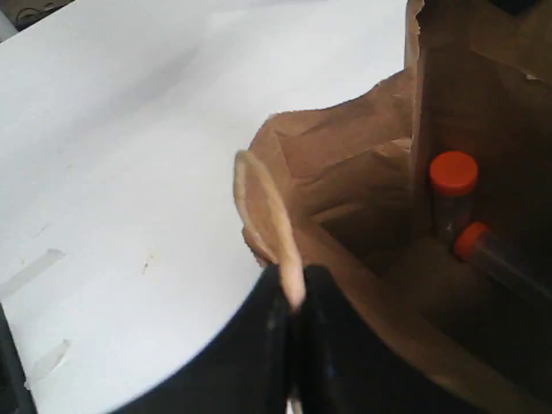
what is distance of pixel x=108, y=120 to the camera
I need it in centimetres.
65.9

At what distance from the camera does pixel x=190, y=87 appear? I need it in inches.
25.6

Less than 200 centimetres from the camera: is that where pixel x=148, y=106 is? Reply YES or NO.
YES

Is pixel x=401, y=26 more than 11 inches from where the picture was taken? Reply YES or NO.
YES

